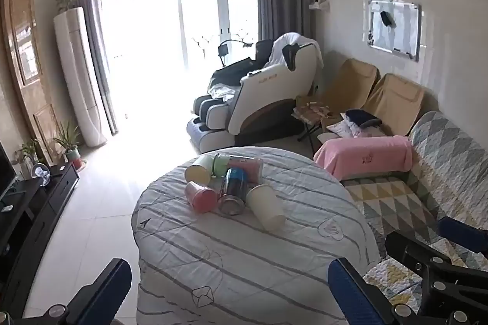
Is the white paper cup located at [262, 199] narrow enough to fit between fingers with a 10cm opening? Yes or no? Yes.
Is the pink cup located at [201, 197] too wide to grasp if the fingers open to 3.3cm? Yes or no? Yes.
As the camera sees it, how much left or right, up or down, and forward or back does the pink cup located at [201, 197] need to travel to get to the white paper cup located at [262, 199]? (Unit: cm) Right by 13.7cm, down by 0.3cm, back by 3.5cm.
